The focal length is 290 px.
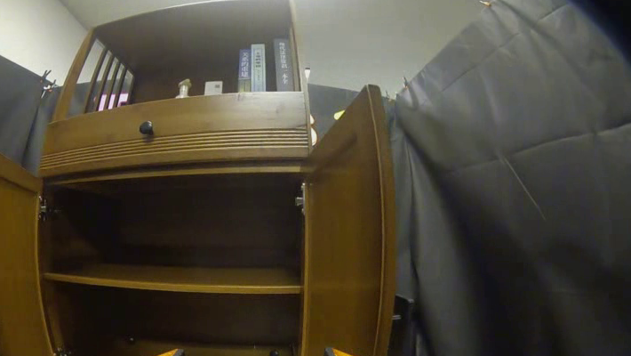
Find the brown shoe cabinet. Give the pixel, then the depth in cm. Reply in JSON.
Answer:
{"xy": [183, 141], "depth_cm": 46.2}

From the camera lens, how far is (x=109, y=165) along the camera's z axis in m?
0.425

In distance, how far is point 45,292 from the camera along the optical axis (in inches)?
13.46

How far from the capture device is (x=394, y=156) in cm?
142.2

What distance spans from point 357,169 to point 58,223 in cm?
62.5

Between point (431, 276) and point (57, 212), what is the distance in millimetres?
1233

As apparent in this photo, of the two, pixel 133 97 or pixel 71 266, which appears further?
pixel 133 97

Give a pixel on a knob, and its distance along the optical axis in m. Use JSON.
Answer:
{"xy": [147, 127], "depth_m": 0.440}

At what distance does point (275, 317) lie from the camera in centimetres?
77.8

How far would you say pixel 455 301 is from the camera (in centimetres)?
85.5

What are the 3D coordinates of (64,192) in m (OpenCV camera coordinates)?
(-0.555, 0.005, 0.464)

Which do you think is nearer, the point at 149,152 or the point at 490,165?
the point at 149,152

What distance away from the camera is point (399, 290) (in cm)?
115.7

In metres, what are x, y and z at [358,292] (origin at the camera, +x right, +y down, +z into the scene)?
(0.039, 0.105, 0.220)

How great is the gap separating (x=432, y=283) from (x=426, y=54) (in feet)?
4.671

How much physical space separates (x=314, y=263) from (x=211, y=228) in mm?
445

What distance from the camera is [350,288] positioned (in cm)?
23.8

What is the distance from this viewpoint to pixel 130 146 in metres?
0.443

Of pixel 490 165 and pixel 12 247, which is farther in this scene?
pixel 490 165
